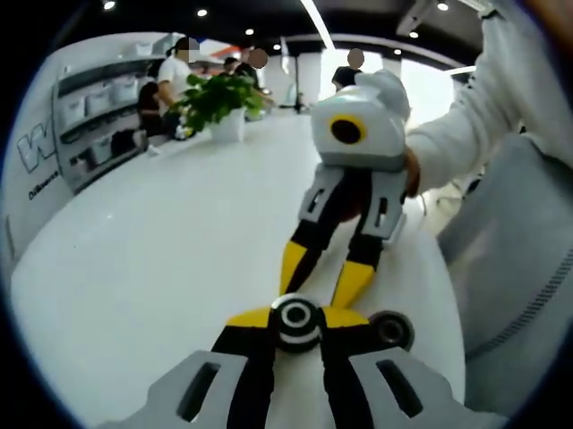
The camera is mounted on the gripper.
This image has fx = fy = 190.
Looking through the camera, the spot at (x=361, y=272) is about 0.120 m away.
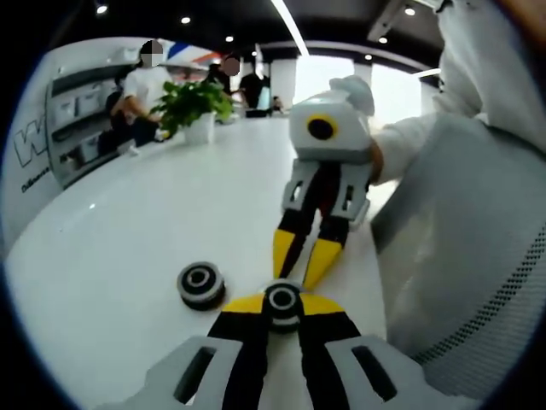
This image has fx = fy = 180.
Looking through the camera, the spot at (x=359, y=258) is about 0.177 m away.
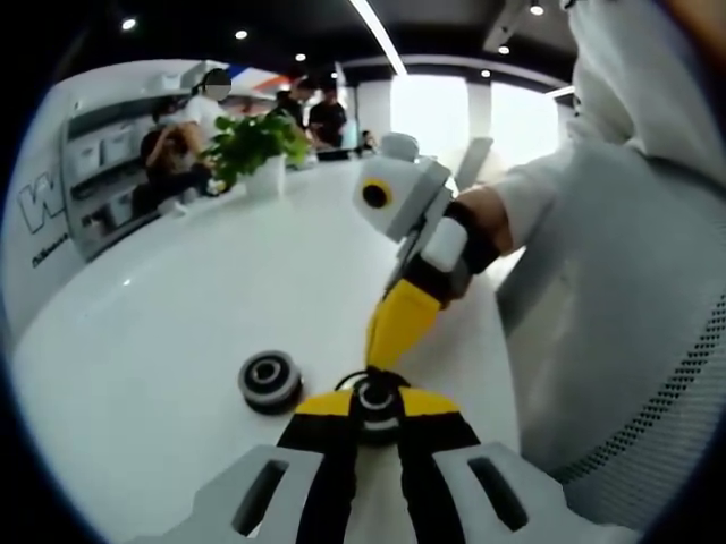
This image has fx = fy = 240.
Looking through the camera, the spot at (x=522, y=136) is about 3.757 m away.
